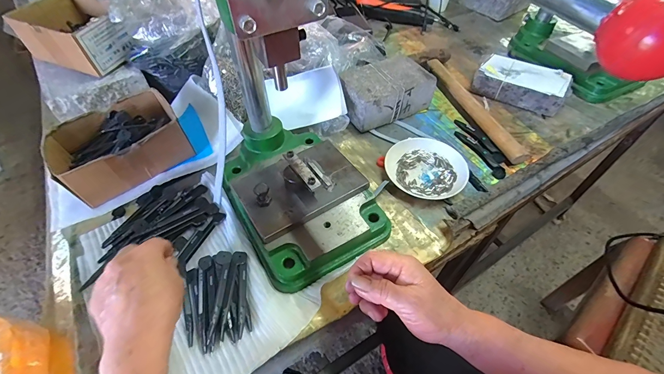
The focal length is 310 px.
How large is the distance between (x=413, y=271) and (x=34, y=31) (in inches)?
24.48

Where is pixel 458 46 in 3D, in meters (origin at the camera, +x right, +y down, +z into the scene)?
(0.292, -0.323, 0.719)

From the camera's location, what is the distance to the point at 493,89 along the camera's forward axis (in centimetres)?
57.5

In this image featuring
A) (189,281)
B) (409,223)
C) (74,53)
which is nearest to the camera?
(189,281)

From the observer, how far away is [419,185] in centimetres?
45.4

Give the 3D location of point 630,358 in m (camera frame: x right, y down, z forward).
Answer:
(0.404, 0.232, 0.423)

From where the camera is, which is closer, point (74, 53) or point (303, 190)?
point (303, 190)

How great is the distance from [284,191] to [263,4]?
8.55 inches

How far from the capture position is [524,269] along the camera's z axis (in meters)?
0.919

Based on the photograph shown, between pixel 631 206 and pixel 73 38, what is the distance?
149.8 cm

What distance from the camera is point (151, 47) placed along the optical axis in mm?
498

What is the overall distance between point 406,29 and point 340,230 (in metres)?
0.601

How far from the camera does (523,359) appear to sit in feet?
0.909

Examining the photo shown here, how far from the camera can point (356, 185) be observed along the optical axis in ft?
1.288

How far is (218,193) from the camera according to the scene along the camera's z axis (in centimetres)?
43.4

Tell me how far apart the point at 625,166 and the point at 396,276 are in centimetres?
125.4

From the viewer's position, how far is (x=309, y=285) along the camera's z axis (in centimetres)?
35.9

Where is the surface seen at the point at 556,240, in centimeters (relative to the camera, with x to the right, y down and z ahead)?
(69.2, 16.6, 96.4)

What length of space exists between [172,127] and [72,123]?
0.500 ft

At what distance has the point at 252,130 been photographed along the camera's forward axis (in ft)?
1.464

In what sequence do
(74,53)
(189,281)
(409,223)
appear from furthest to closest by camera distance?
(74,53), (409,223), (189,281)

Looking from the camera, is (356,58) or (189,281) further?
(356,58)
